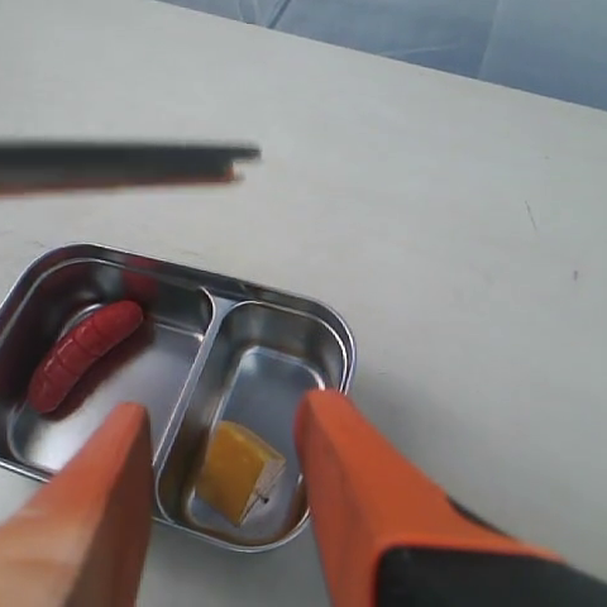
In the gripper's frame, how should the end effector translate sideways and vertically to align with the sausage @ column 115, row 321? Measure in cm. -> 7.3 centimeters to the left; 10.5 centimeters down
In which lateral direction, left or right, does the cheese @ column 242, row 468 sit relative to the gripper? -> right
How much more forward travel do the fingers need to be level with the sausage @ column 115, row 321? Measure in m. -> roughly 0.291 meters
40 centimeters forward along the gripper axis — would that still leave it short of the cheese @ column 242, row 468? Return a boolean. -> false
